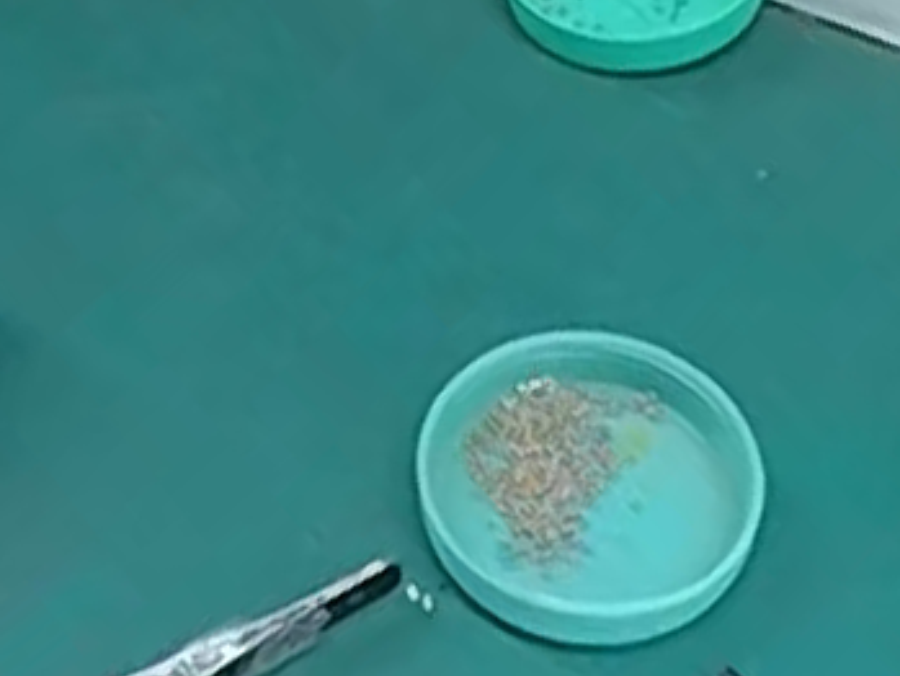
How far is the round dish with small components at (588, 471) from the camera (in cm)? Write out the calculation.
Endpoints: (415, 488), (765, 488)
Physical span: about 6.9 cm
Span in the image = 765 - 415 = 350 px
Focal length: about 1630 px
Distance = focal length * physical span / span in the image = 1630 * 6.9 / 350 = 32.1 cm
